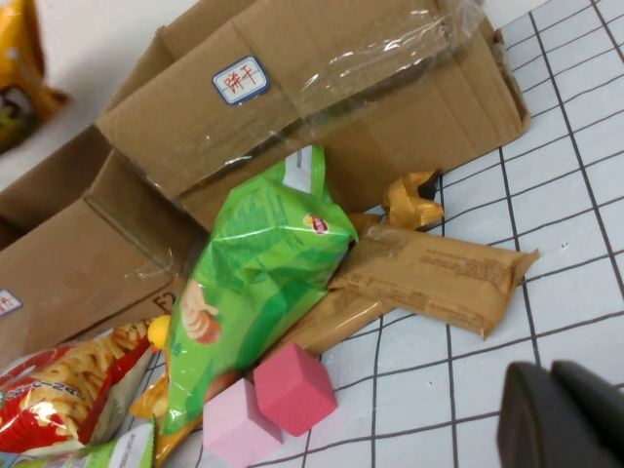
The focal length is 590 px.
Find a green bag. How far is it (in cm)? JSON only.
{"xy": [278, 244], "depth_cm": 35.6}
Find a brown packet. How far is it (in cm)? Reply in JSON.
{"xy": [460, 283], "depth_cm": 35.0}
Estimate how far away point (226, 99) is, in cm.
41.2
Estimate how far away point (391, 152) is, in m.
0.445
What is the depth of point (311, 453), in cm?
36.2
